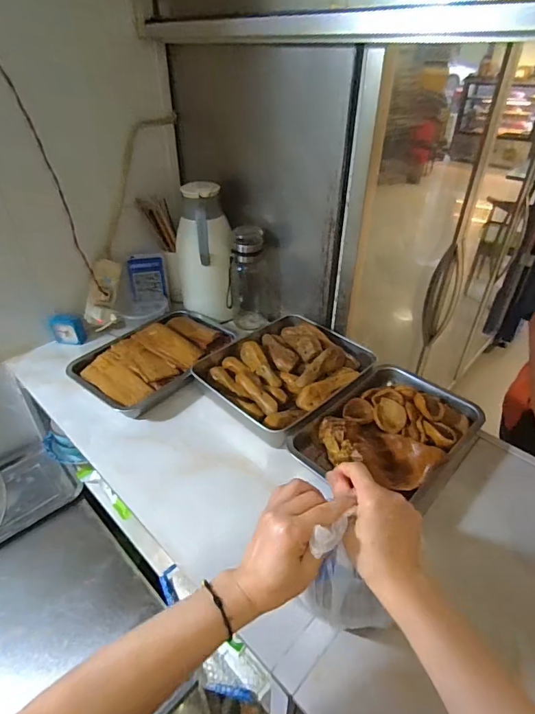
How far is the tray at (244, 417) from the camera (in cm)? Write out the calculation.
Endpoints: (231, 415), (329, 329)
Actual size ≈ 25.6 cm
Size in pixels = √((329 − 231)² + (415 − 329)²) = 130 px
Focal length ≈ 410 px
Depth = focal length × actual size / size in pixels = 410 × 25.6 / 130 = 80.7 cm
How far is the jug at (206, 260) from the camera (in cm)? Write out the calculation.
Endpoints: (202, 181), (204, 316)
Actual size ≈ 30.8 cm
Size in pixels = √((204 − 202)² + (316 − 181)²) = 135 px
Depth = focal length × actual size / size in pixels = 410 × 30.8 / 135 = 93.5 cm
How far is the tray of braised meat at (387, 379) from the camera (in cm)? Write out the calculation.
Endpoints: (300, 430), (437, 495)
Actual size ≈ 25.5 cm
Size in pixels = √((437 − 300)² + (495 − 430)²) = 152 px
Depth = focal length × actual size / size in pixels = 410 × 25.5 / 152 = 68.8 cm
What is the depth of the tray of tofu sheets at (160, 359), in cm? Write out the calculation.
Endpoints: (96, 396), (208, 319)
Actual size ≈ 28.3 cm
Size in pixels = √((208 − 96)² + (396 − 319)²) = 136 px
Depth = focal length × actual size / size in pixels = 410 × 28.3 / 136 = 85.3 cm
